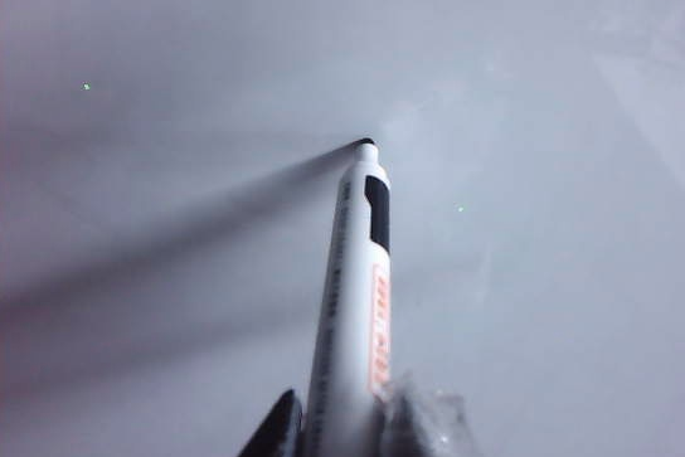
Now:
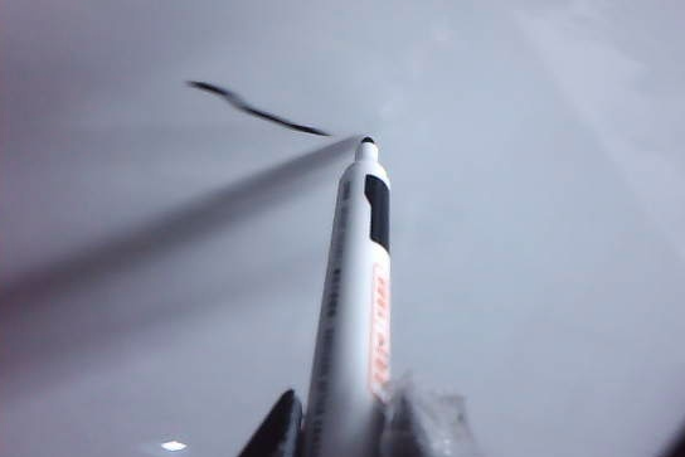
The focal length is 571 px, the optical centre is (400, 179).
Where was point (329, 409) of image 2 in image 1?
on the gripper
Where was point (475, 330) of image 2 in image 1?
[614, 402]
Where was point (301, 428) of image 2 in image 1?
on the gripper
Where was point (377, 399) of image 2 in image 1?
on the gripper
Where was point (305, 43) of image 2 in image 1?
[469, 101]
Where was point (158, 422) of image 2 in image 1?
out of view
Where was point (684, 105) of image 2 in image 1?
out of view
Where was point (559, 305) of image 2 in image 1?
out of view
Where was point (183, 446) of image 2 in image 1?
out of view
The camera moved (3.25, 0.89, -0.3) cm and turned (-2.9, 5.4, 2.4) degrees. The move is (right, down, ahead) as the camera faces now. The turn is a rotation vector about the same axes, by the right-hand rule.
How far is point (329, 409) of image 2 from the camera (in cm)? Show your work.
Same point in image 1: it moves with the camera, so can't triangulate
Depth by eye ≈ 8.7 cm
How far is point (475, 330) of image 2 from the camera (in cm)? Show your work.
Same point in image 1: (614, 402)
Lens distortion: small
With the camera's turn undone = (614, 402) rotated by (2.9, -5.4, -2.4) degrees = (559, 356)
Parallax in x = 559 − 475 = 84 px
Pixels from centre = 559 − 400 = 159 px
Depth = (focal length × move right − pixels from centre × move ahead) / parallax = (571 × 3.25 − 159 × (-0.3)) / 84 = (1855.75 − (-47.7)) / 84 = 1903.45 / 84 = 22.7 cm
